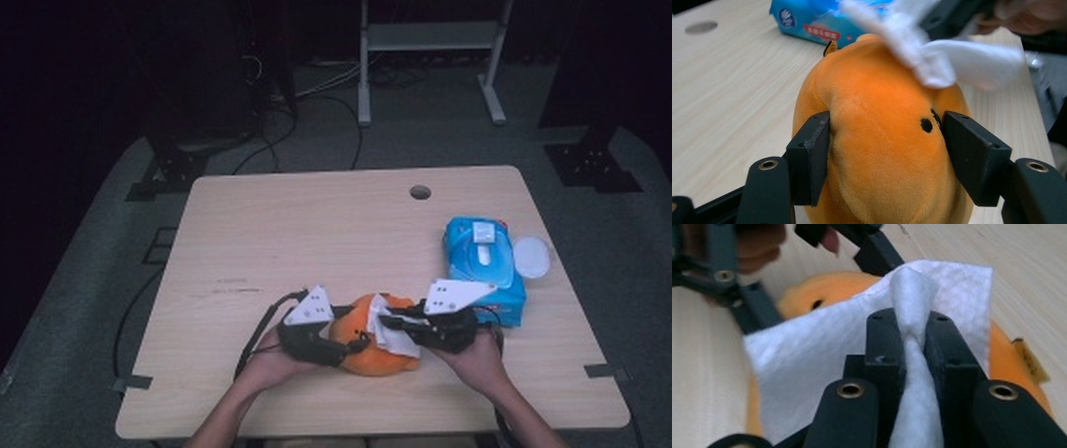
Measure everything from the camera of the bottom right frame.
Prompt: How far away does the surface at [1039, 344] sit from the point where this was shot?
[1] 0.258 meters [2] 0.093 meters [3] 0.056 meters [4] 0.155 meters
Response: [1]

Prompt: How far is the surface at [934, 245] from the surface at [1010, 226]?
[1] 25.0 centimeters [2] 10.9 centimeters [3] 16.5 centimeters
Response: [2]

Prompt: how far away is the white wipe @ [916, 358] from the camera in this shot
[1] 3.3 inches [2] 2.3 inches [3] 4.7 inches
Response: [1]

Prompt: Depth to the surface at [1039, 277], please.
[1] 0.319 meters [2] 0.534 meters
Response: [1]

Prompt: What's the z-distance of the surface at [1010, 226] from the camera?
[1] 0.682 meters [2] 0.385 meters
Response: [2]

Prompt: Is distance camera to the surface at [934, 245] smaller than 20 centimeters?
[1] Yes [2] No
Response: [2]

